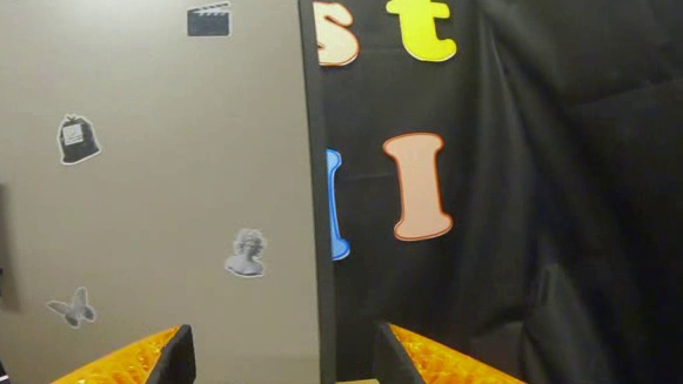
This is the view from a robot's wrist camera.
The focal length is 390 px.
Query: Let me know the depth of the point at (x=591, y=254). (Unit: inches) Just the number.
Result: 28.2
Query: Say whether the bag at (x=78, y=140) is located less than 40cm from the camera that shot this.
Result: Yep.
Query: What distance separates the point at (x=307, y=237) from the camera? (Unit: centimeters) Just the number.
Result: 35.6
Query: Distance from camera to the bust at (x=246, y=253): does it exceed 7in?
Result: Yep.
